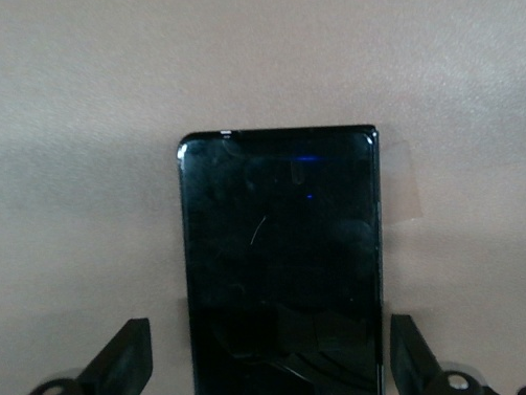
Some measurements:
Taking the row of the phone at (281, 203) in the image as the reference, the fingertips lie below it.
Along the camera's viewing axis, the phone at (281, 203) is 14 centimetres out.
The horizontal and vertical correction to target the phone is 0 centimetres right and 5 centimetres up.
